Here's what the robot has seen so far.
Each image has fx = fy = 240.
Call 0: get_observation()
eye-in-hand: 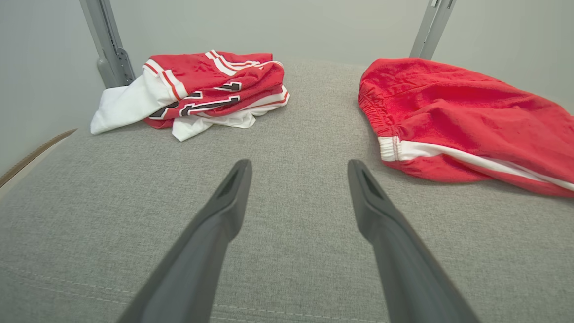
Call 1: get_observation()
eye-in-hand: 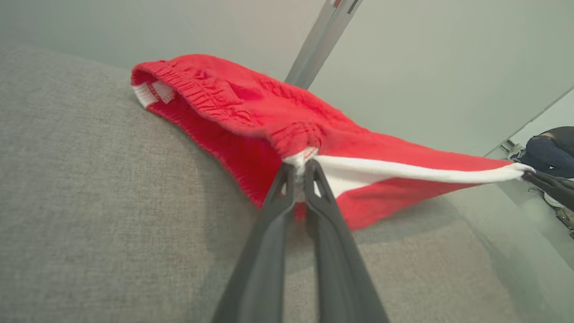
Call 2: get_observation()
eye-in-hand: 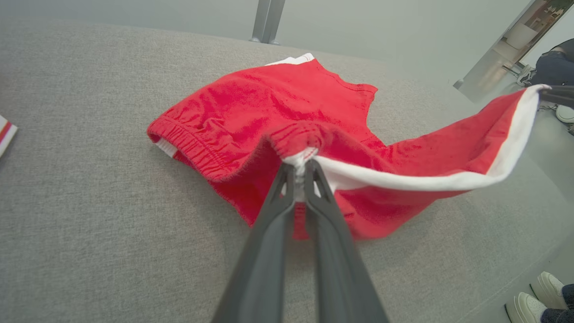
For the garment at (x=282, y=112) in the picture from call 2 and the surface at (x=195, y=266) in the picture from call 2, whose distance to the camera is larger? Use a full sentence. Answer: Comparing the surface at (x=195, y=266) in the picture from call 2 and the garment at (x=282, y=112) in the picture from call 2, the more distant object is the garment at (x=282, y=112) in the picture from call 2.
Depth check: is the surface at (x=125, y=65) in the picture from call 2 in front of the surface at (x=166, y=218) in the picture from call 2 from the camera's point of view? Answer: no
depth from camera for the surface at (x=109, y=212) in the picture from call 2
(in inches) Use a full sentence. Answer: The distance from the camera to the surface at (x=109, y=212) in the picture from call 2 comes out to 7.0 in.
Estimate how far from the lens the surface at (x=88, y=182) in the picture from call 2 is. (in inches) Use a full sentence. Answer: From the lens, the surface at (x=88, y=182) in the picture from call 2 is about 7.3 in away.
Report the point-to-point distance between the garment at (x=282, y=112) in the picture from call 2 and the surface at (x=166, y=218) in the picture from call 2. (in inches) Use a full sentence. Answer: The distance of the garment at (x=282, y=112) in the picture from call 2 from the surface at (x=166, y=218) in the picture from call 2 is about 6.8 in.
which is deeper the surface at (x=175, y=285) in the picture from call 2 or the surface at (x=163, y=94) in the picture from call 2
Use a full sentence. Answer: Given the surface at (x=175, y=285) in the picture from call 2 and the surface at (x=163, y=94) in the picture from call 2, the farther one from the lens is the surface at (x=163, y=94) in the picture from call 2.
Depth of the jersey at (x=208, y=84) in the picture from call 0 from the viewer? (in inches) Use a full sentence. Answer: The jersey at (x=208, y=84) in the picture from call 0 appears at a camera distance of 10.4 in.
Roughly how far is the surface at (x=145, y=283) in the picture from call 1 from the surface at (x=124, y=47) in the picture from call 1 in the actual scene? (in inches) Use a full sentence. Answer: The distance from the surface at (x=145, y=283) in the picture from call 1 to the surface at (x=124, y=47) in the picture from call 1 is 19.9 in.
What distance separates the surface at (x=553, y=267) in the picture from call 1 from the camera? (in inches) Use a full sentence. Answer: Looking through the camera, the surface at (x=553, y=267) in the picture from call 1 is about 15.2 in away.
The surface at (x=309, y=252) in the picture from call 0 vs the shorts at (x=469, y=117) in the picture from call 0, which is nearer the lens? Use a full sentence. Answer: Of the surface at (x=309, y=252) in the picture from call 0 and the shorts at (x=469, y=117) in the picture from call 0, the camera is closer to the surface at (x=309, y=252) in the picture from call 0.
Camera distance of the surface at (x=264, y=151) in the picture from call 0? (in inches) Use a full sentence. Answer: From where the picture was taken, the surface at (x=264, y=151) in the picture from call 0 is about 10.1 in away.
